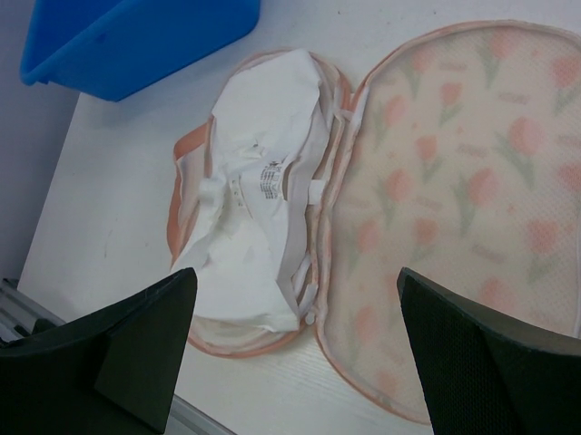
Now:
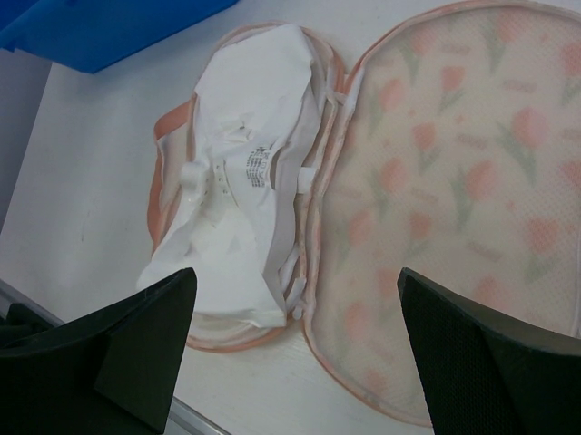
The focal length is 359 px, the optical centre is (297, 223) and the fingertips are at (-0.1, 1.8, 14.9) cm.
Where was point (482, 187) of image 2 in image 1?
[483, 193]
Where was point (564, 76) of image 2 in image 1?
[555, 87]
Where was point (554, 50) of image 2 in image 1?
[545, 64]
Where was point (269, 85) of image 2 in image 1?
[280, 105]
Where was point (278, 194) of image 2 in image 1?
[290, 205]
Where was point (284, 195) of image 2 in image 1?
[296, 205]
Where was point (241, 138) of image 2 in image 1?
[255, 155]
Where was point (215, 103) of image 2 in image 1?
[231, 124]
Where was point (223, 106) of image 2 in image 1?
[238, 126]
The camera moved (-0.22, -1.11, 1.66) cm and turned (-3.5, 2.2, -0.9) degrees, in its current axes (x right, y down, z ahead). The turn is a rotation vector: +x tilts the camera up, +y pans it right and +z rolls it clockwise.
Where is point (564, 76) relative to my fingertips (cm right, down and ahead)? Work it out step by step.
In image 1: (555, 87)
Lens distortion: small
Without the rotation = (555, 87) rotated by (3.5, -2.2, 0.9) degrees = (543, 69)
Shift in x = 543 − 564 = -21 px
Pixels from centre = 543 − 297 = 246 px
Depth = (focal length × move right − pixels from centre × move ahead) / shift = (359 × (-0.22) − 246 × 1.66) / (-21) = (-78.98 − 408.36) / (-21) = -487.34 / (-21) = 23.2 cm
Right of the camera ≈ 17.5 cm
Down from the camera ≈ -9.7 cm
Offset = (right, down, depth) − fingertips = (17.5, -9.7, 23.2) − (-0.1, 1.8, 14.9) = (17.6, -11.5, 8.3) cm
If I closed now, would that point be between the fingertips? no
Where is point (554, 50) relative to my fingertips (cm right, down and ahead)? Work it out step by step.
In image 1: (545, 64)
Lens distortion: small
Without the rotation = (545, 64) rotated by (3.5, -2.2, 0.9) degrees = (535, 45)
Shift in x = 535 − 554 = -19 px
Pixels from centre = 535 − 297 = 238 px
Depth = (focal length × move right − pixels from centre × move ahead) / shift = (359 × (-0.22) − 238 × 1.66) / (-19) = (-78.98 − 395.08) / (-19) = -474.06 / (-19) = 25.0 cm
Right of the camera ≈ 18.2 cm
Down from the camera ≈ -12.2 cm
Offset = (right, down, depth) − fingertips = (18.2, -12.2, 25.0) − (-0.1, 1.8, 14.9) = (18.3, -14.0, 10.1) cm
If I closed now, would that point be between the fingertips? no
